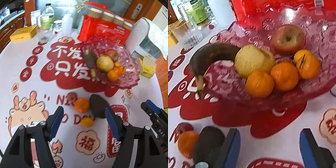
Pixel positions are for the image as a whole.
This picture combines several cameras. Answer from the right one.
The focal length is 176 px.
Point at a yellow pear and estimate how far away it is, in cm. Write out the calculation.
Pixel: (252, 60)
Edges: (234, 64), (273, 55)
Size in the image = √((273 − 234)² + (64 − 55)²) = 40 px
Physical size ≈ 6.6 cm
Depth = focal length × physical size ÷ size in the image = 176 × 6.6 ÷ 40 = 29.0 cm
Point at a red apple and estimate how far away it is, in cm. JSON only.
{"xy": [288, 39], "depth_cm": 30.8}
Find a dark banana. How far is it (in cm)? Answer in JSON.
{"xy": [211, 55], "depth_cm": 27.8}
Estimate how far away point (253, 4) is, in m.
0.39
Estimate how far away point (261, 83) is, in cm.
24.5
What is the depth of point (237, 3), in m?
0.40
